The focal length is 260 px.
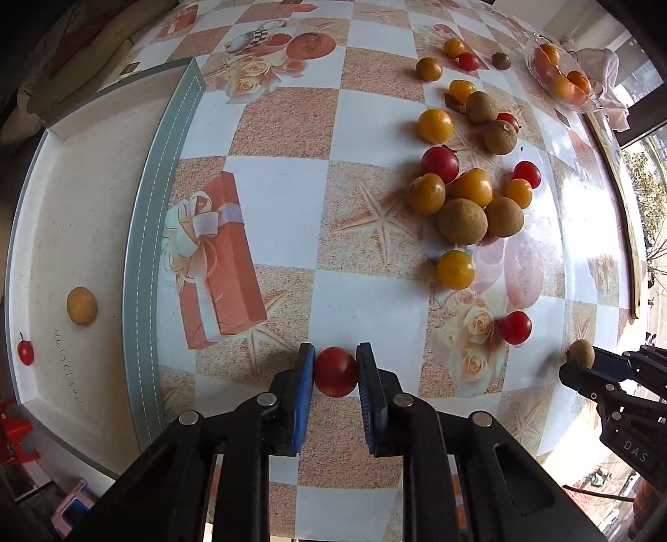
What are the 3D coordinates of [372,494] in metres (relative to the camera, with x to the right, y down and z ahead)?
(0.023, 0.134, 0.123)

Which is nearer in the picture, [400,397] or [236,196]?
[400,397]

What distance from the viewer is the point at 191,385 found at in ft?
0.411

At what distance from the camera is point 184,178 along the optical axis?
135 millimetres

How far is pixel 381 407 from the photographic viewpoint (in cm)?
7.2

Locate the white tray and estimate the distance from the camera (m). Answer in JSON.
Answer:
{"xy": [142, 259], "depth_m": 0.108}

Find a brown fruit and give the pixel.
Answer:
[82, 305]

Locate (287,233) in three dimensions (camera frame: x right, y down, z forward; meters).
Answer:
(-0.026, -0.027, 0.135)

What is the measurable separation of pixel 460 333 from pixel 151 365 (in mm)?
180

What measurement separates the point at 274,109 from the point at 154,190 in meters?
0.094

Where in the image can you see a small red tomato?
(25, 352)

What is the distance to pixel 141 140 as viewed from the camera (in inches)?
5.12

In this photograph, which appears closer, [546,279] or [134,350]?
[134,350]

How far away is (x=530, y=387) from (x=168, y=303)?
0.246 metres

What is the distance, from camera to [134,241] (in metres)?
0.098

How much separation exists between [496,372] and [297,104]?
221 millimetres

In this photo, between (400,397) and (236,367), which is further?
(236,367)

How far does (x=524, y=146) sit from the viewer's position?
150 millimetres

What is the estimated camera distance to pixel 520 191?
0.423 ft

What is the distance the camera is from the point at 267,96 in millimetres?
142
